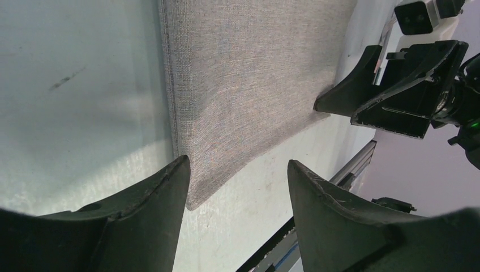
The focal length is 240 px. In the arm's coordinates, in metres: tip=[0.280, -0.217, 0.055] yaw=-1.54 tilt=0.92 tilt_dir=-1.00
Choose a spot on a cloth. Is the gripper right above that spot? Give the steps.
Cloth: pixel (252, 51)
Where the gripper would land: (197, 145)
Gap right in the image ≈ 0.065 m
Gap up in the image ≈ 0.057 m
Image right, in the arm's axes = (cos(yaw), sin(yaw)) = (cos(-1.54), sin(-1.54)) = (0.031, -1.000)
Image up, in the arm's axes = (-sin(yaw), cos(yaw)) = (1.000, 0.031)
Move = gap right × image right + gap up × image up = 0.065 × (0.031, -1.000) + 0.057 × (1.000, 0.031) = (0.059, -0.063) m
New position = tip + move = (0.280, -0.217) + (0.059, -0.063) = (0.339, -0.280) m
Length of the move = √(0.059² + (-0.063)²) = 0.086 m
Lined up (within 0.02 m)? 0.086 ≥ 0.02, so no
